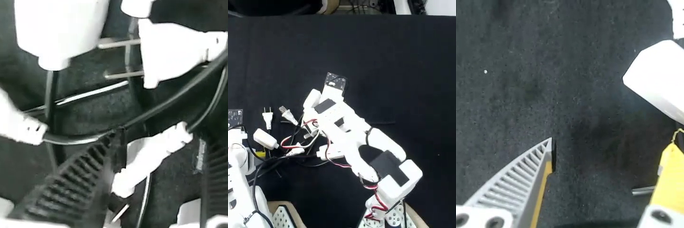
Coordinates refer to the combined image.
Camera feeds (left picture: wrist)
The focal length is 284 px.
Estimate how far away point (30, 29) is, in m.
0.099
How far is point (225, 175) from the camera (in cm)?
9.9
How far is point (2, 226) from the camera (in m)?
0.076
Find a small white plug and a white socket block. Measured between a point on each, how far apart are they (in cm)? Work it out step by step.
Small white plug: pixel (149, 154), depth ≈ 12.3 cm
White socket block: pixel (61, 9), depth ≈ 9.4 cm
Difference in the image plane ≈ 6.1 cm
Depth difference = 12.3 - 9.4 = 2.9 cm
Distance = √(difference in the image plane² + depth difference²) = √(6.1² + 2.9²) = 6.8 cm
